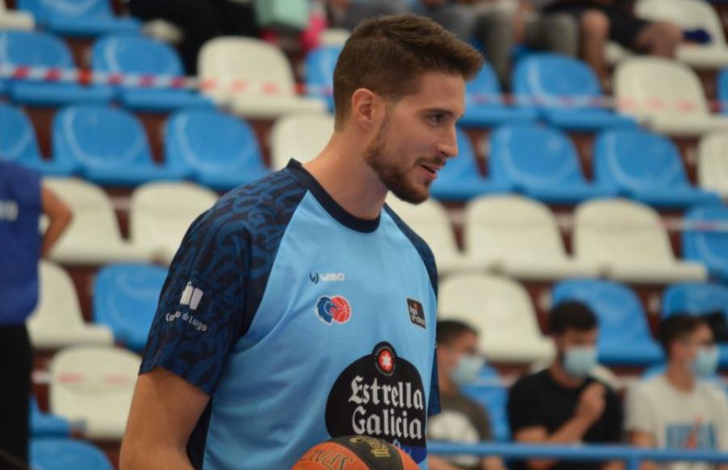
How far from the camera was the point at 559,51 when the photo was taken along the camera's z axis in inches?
736

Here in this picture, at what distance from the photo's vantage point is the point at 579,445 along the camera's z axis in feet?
37.1

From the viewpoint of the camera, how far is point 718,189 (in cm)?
1754

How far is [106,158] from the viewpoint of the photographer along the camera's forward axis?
15.0 meters

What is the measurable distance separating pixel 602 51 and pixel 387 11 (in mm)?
2171

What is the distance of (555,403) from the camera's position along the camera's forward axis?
1208 cm

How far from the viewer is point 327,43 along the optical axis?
58.1ft

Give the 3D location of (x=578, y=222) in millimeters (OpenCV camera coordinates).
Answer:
(1279, -77, 15969)

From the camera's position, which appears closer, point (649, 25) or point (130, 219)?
point (130, 219)

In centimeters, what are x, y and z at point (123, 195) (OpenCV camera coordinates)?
(-134, -22, 1490)

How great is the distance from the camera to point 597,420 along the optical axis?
1216 cm

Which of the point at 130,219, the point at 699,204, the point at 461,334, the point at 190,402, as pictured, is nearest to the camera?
the point at 190,402

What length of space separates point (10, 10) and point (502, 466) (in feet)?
24.4

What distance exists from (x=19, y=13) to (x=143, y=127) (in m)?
1.34

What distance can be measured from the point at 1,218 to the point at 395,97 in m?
6.13

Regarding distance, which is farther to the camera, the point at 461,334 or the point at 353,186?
the point at 461,334

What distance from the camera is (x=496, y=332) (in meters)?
14.4

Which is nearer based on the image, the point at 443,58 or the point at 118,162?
the point at 443,58

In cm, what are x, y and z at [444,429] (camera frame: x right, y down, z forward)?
(36, 86, 1184)

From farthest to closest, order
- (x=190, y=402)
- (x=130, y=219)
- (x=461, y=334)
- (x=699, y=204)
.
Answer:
1. (x=699, y=204)
2. (x=130, y=219)
3. (x=461, y=334)
4. (x=190, y=402)

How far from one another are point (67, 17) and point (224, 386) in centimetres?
1230

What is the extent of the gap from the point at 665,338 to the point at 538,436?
1.43 metres

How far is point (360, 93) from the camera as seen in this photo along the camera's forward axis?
499 cm
